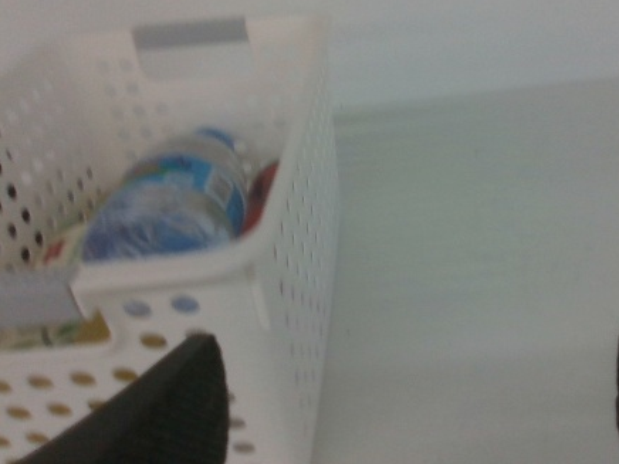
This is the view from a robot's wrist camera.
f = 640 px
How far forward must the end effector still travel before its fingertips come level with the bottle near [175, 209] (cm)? 19.7 cm more.
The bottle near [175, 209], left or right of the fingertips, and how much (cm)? Around 11.8 cm to the left.
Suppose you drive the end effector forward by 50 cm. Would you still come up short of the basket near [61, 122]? Nope
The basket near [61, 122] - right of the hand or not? Nope
